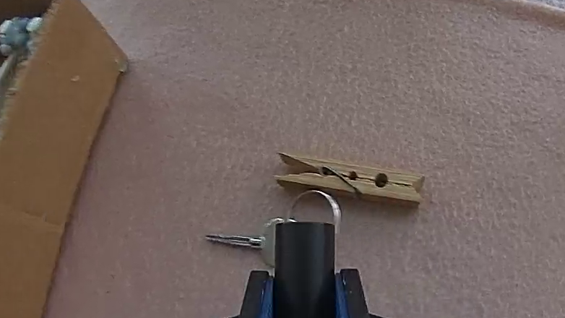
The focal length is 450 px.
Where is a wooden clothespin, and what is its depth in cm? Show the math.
Location: (314, 173)
Opposite edges: (291, 170), (420, 191)
Span in pixels = sqrt((420 - 291)**2 + (191 - 170)**2) = 131 px
Actual span ~ 5.4 cm
Distance from the camera = focal length * actual span / span in pixels = 450 * 5.4 / 131 = 18.5 cm
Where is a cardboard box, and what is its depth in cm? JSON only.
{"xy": [45, 128], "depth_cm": 16.9}
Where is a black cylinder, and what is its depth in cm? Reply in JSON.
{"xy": [306, 246], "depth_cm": 11.5}
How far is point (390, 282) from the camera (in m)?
0.17
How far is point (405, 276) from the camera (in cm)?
16.7
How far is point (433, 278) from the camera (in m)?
0.17
